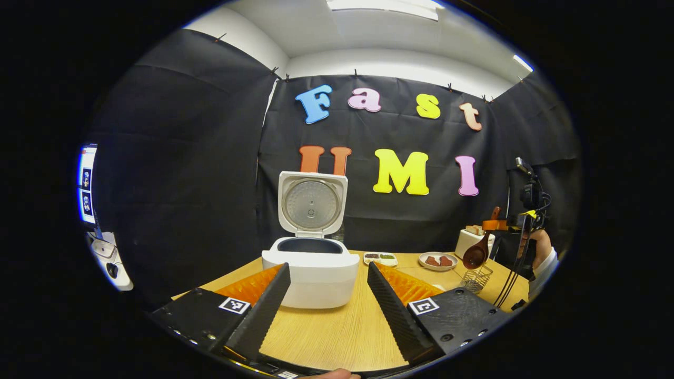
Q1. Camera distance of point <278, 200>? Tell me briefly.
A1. I'd estimate 0.507 m.

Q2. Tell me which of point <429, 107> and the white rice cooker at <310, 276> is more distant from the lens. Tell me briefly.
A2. Point <429, 107>.

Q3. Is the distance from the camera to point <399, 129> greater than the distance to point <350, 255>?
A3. yep

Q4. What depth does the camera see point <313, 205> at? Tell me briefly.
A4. That's 0.538 m.

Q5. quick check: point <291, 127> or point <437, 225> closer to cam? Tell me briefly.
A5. It's point <437, 225>.

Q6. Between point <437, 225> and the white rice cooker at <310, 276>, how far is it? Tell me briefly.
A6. About 0.847 m, straight-line.

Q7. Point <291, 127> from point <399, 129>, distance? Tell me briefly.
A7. ~0.690 m

